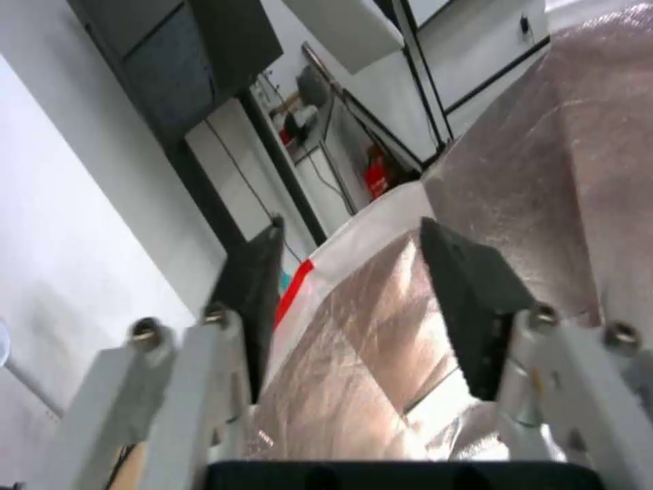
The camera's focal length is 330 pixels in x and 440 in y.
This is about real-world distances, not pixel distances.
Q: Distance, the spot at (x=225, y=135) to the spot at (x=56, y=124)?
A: 53.9 centimeters.
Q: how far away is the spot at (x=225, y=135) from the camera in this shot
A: 112.6 centimeters.
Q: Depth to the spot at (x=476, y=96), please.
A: 252.4 centimeters.
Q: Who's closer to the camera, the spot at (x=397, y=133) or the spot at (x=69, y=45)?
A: The spot at (x=69, y=45).
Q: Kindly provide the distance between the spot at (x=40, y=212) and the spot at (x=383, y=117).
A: 232.7 centimeters.
